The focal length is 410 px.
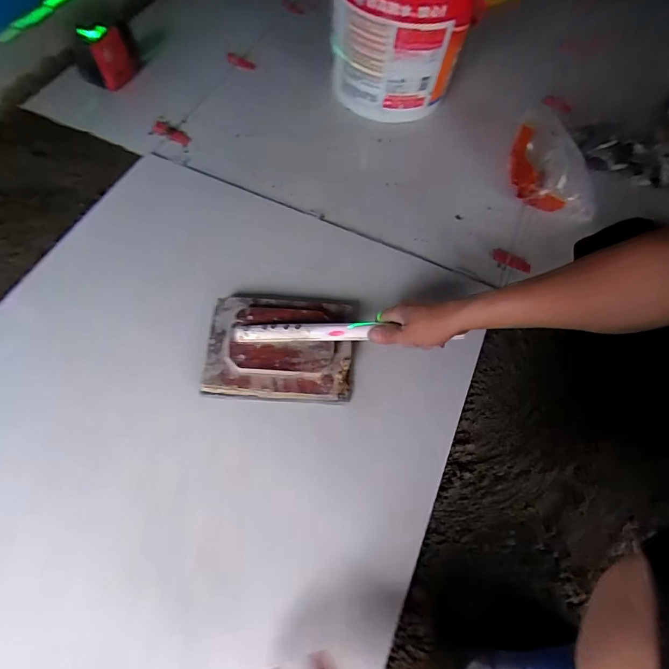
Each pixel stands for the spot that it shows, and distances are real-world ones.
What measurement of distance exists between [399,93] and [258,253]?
491 mm

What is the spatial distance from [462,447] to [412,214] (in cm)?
45.6

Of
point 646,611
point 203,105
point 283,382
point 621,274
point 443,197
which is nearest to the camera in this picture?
point 646,611

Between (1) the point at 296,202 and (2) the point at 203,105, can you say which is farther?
(2) the point at 203,105

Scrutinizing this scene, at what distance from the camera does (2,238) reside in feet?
2.320

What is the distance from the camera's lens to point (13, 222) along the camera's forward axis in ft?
2.408

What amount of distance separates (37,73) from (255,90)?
1.493ft

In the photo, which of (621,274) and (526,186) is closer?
(621,274)

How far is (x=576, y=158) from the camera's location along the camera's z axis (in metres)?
0.793

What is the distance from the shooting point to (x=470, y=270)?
77.8 cm

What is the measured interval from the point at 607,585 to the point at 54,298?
30.96 inches

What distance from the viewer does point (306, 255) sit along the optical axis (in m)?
0.744

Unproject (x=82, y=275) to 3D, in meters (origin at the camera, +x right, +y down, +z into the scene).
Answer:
(-0.428, -0.101, 0.694)

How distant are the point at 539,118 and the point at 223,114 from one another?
29.46 inches

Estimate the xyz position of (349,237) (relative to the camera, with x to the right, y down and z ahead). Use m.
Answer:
(0.029, -0.183, 0.772)

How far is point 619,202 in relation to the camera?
91.1 cm

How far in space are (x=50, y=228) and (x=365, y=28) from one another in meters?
0.694

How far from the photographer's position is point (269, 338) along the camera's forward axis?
0.597 m

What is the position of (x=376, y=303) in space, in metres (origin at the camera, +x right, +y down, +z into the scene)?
(0.072, -0.054, 0.707)

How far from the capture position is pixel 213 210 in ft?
2.532

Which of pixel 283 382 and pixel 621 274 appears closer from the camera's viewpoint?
pixel 621 274

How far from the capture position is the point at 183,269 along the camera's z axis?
708mm

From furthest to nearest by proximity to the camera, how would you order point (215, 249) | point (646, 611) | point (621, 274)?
point (215, 249) > point (621, 274) > point (646, 611)
